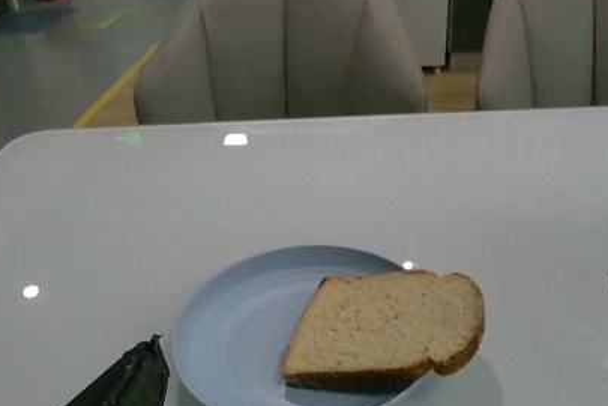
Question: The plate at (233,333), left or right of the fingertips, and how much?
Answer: About 9.1 cm to the left.

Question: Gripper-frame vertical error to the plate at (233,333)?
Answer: Move the gripper 25.2 cm down.

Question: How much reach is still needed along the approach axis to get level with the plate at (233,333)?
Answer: Estimated 28.0 cm.

